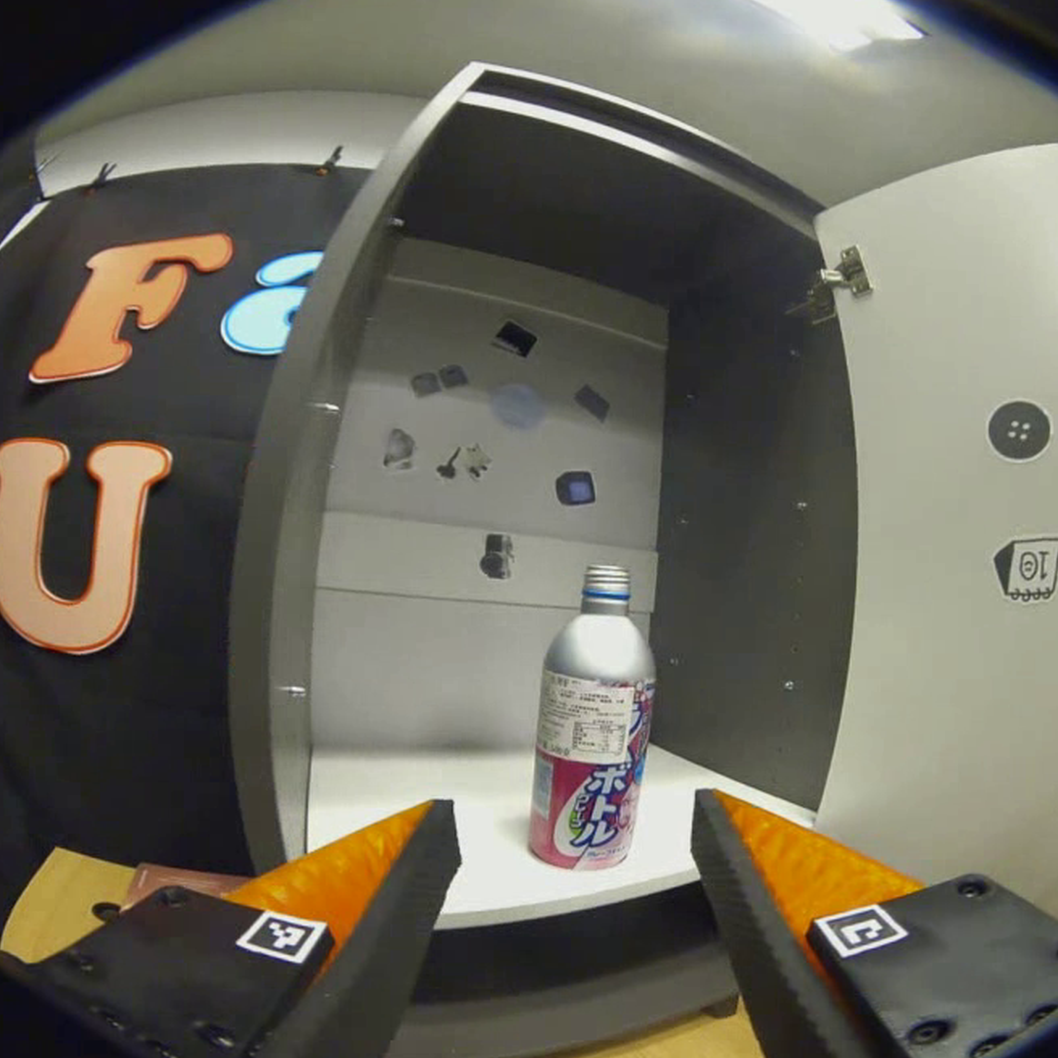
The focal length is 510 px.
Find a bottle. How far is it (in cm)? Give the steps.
Pixel: (594, 728)
Opposite edges: (539, 712), (650, 723)
Span in the image = sqrt((650 - 539)^2 + (723 - 712)^2) = 112 px
True span ≈ 5.9 cm
Distance from the camera = focal length * true span / span in the image = 510 * 5.9 / 112 = 26.9 cm
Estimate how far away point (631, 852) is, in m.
0.285
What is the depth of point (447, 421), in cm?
47.4
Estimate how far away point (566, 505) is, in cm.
51.6
